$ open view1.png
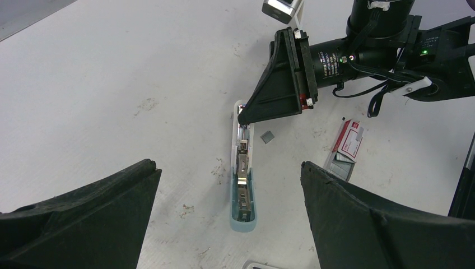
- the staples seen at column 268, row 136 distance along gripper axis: 16 cm
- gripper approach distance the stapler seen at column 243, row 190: 6 cm
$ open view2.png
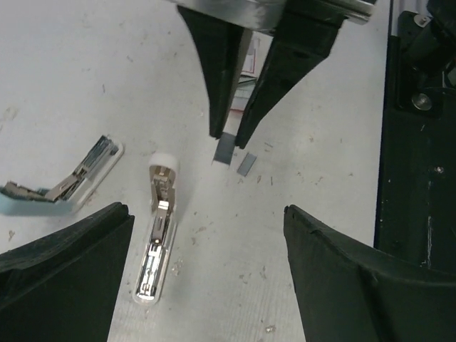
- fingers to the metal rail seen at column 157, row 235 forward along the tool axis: 8 cm
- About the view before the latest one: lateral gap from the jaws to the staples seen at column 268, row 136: right 5 cm
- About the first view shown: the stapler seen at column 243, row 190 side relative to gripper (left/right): right
